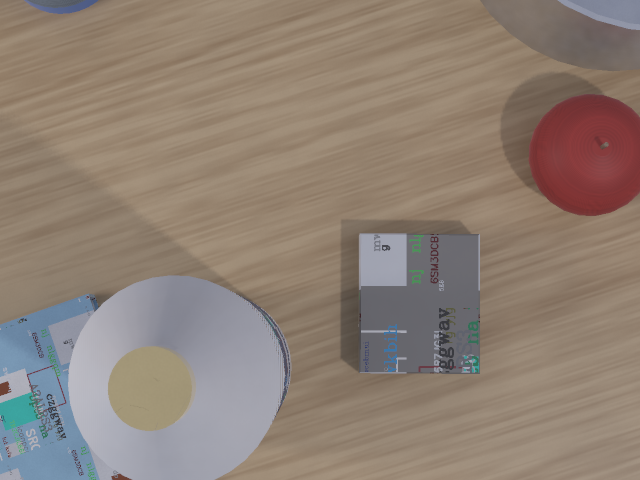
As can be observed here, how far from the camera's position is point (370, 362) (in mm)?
755

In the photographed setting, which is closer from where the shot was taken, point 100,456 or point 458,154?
point 100,456

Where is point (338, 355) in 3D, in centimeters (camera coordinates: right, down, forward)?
(1.1, 6.8, 78.1)

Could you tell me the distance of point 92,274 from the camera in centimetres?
78.5

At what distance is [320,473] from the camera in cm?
77.6

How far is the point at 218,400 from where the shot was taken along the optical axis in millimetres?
508

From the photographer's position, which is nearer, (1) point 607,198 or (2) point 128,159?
(1) point 607,198

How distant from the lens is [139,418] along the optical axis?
0.470 meters

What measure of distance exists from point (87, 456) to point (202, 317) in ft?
0.868

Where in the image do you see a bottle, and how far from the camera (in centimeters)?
[177,379], 47.1 centimeters

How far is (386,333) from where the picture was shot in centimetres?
75.6

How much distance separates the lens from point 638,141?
0.732 metres

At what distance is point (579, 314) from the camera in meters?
0.783

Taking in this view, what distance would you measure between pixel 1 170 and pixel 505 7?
31.2 centimetres

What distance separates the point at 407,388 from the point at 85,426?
0.282 meters

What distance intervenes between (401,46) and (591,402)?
0.240 metres

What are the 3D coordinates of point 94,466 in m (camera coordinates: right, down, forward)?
(-0.129, 0.129, 0.755)

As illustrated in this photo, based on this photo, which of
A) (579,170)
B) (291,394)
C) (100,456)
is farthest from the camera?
(291,394)
